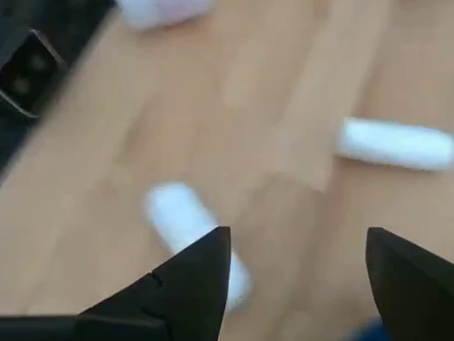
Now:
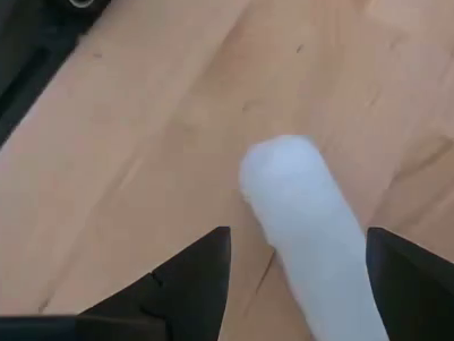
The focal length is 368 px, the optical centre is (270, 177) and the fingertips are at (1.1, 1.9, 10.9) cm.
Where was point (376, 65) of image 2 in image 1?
[231, 131]
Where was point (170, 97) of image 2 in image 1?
[96, 169]
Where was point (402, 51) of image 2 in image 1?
[246, 121]
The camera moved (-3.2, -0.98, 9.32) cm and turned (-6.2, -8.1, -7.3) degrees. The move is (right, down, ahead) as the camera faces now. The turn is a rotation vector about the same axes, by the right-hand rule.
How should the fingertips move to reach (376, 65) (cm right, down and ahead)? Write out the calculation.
In image 1: (231, 131)
Lens distortion: small
With the camera's turn undone = (231, 131) rotated by (6.2, 8.1, 7.3) degrees = (292, 89)
Shift in x = 292 - 376 = -84 px
Pixels from centre = 292 - 270 = 22 px
Depth = (focal length · move right - pixels from centre · move ahead) / shift = (368 · (-3.2) - 22 · 9.32) / (-84) = (-1177.6 - 205.04) / (-84) = -1382.64 / (-84) = 16.5 cm
Right of the camera = (x - centre x) · depth / focal length = (376 - 270) · 16.5 / 368 = 4.8 cm
Down from the camera = (y - centre y) · depth / focal length = (65 - 177) · 16.5 / 368 = -5.0 cm
Offset = (right, down, depth) - fingertips = (4.8, -5.0, 16.5) - (1.1, 1.9, 10.9) = (3.7, -6.9, 5.6) cm
Between the fingers? no
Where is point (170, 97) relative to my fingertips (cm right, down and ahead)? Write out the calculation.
In image 1: (96, 169)
Lens distortion: small
With the camera's turn undone = (96, 169) rotated by (6.2, 8.1, 7.3) degrees = (159, 112)
Shift in y = 112 - 97 = 15 px
Pixels from centre = 112 - 177 = -65 px
Depth = (focal length · move down - pixels from centre · move ahead) / shift = (368 · (-0.98) - (-65) · 9.32) / 15 = (-360.64 - (-605.8)) / 15 = 245.16 / 15 = 16.3 cm
Right of the camera = (x - centre x) · depth / focal length = (170 - 270) · 16.3 / 368 = -4.4 cm
Down from the camera = (y - centre y) · depth / focal length = (97 - 177) · 16.3 / 368 = -3.5 cm
Offset = (right, down, depth) - fingertips = (-4.4, -3.5, 16.3) - (1.1, 1.9, 10.9) = (-5.5, -5.4, 5.4) cm
Between the fingers? no
